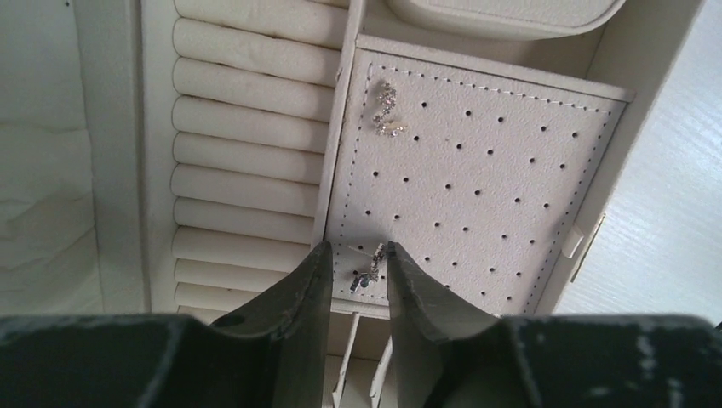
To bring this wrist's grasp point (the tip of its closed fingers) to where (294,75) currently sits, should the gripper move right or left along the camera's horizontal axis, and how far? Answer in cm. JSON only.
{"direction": "left", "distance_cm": 2.3}

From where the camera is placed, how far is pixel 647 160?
0.215 metres

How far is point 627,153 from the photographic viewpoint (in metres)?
0.126

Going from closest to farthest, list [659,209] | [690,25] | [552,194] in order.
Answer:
[690,25] → [552,194] → [659,209]

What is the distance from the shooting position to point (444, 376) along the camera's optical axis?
5.3 cm

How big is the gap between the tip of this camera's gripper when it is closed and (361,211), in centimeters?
1.6

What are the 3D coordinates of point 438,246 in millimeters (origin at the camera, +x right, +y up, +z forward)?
(31, -17, 152)

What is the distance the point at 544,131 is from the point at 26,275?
18.0 centimetres

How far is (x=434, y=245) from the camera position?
15.2cm

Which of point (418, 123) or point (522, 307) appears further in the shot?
point (522, 307)

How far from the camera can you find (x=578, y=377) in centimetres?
3.0

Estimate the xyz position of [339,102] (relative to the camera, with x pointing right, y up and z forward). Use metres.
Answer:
(-0.008, 0.036, 0.127)

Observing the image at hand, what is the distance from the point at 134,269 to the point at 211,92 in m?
0.079

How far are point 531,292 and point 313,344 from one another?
11.1 centimetres

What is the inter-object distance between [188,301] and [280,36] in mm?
122

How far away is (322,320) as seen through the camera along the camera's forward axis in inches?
4.08

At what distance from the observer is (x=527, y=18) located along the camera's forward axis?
0.364 ft

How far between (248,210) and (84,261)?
0.206 ft

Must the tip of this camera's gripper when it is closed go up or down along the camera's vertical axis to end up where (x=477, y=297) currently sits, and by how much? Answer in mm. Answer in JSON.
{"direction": "down", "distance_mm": 23}

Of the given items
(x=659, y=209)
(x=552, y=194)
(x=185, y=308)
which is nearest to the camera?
(x=552, y=194)

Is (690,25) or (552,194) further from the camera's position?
(552,194)

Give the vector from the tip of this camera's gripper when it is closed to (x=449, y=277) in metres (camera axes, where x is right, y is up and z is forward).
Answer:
(0.039, -0.013, 0.008)

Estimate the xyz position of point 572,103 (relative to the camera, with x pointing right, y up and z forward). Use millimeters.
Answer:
(74, 36, 128)

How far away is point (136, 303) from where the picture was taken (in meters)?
0.155

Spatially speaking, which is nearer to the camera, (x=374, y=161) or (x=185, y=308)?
(x=374, y=161)

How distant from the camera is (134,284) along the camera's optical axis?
0.151 metres

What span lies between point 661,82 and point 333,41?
0.109 metres
